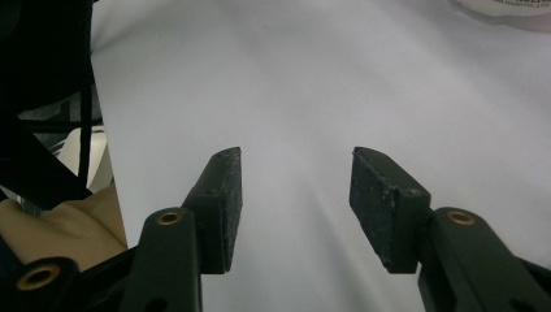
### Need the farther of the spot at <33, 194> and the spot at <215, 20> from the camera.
Of the spot at <33, 194> and the spot at <215, 20>, the one farther from the camera is the spot at <33, 194>.

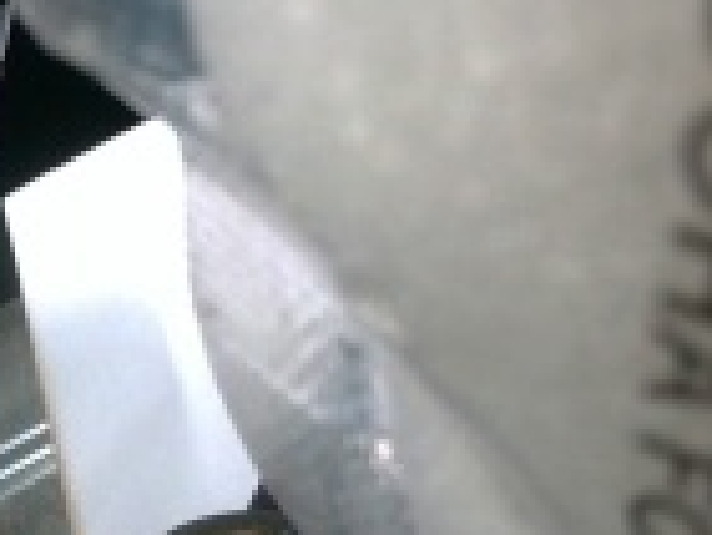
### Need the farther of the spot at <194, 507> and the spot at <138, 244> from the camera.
Of the spot at <194, 507> and the spot at <138, 244>, the one farther from the camera is the spot at <138, 244>.

